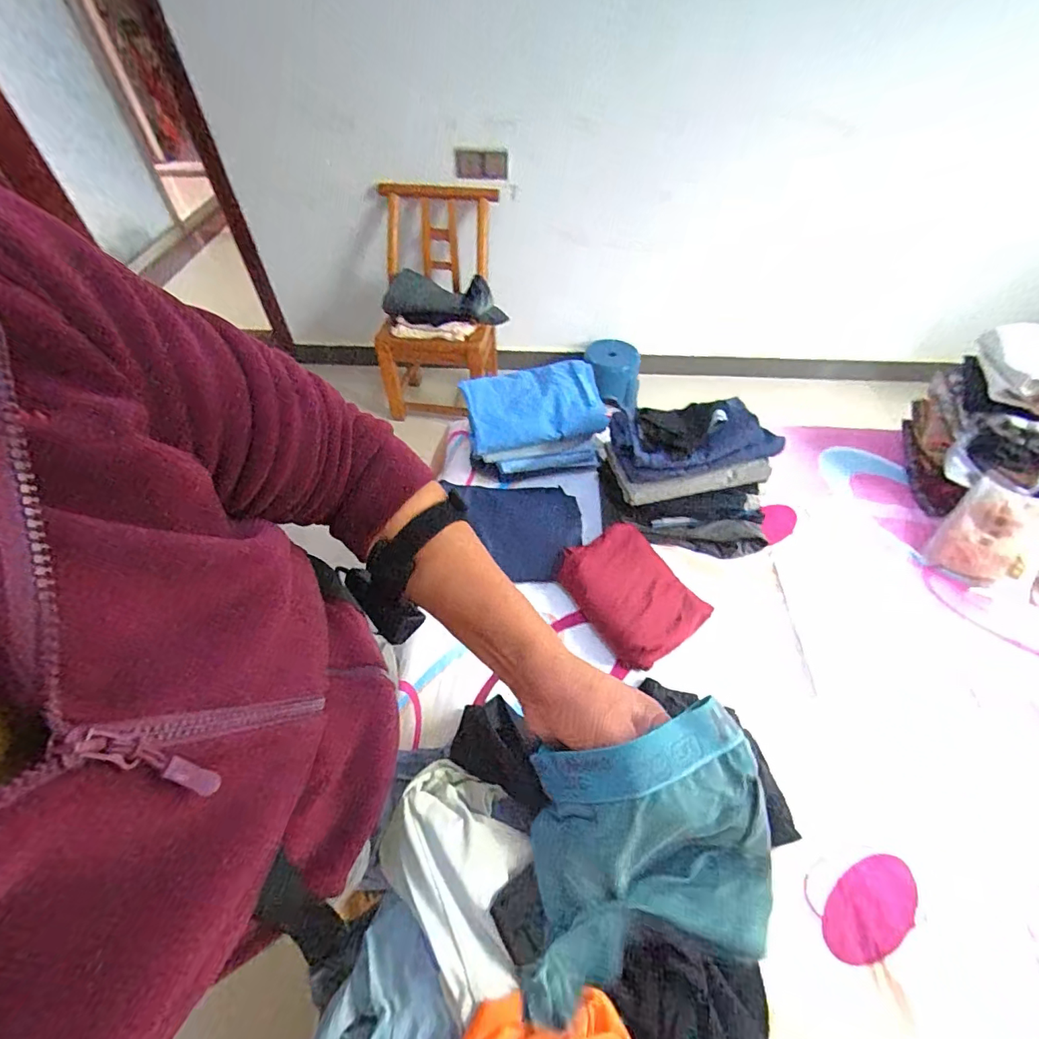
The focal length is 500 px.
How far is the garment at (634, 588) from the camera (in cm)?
88.5
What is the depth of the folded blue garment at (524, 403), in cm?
106.4
